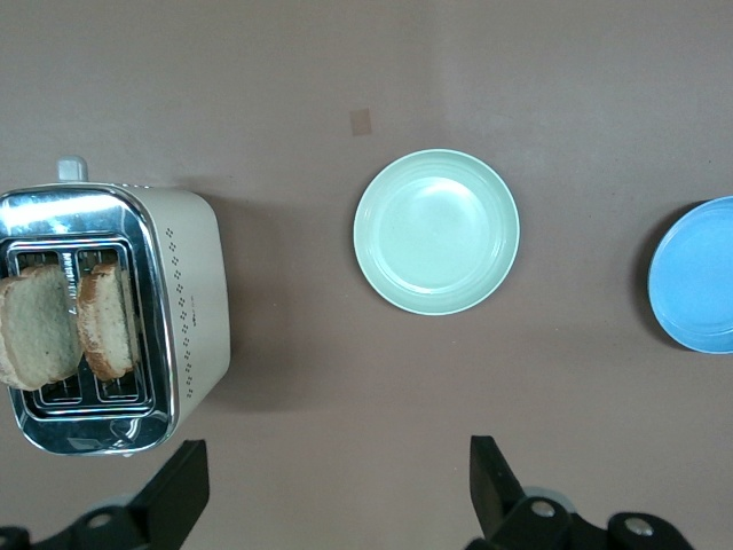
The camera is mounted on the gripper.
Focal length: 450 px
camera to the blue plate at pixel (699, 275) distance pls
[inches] 21.9 inches
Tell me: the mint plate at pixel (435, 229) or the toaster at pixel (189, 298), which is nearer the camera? the toaster
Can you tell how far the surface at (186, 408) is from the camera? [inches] 17.1 inches
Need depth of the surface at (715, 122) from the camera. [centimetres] 53.3 centimetres
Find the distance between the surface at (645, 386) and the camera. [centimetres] 58.9 centimetres
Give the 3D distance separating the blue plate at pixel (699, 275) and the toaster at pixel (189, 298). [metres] 0.608 metres
